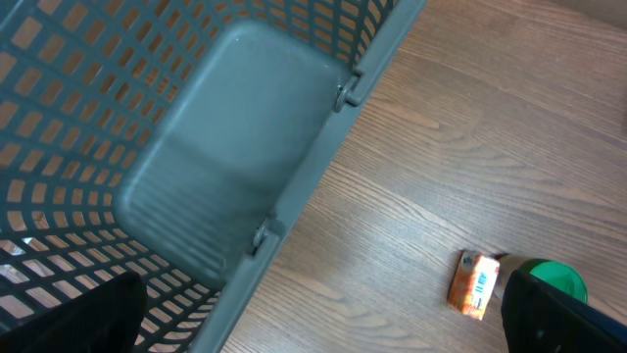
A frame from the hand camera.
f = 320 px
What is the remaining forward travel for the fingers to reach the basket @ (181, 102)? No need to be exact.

40 cm forward.

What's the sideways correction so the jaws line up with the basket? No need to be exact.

Close to 20 cm left.

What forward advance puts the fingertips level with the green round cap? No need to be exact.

Approximately 20 cm.

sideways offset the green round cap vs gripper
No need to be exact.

From here, 26 cm right.

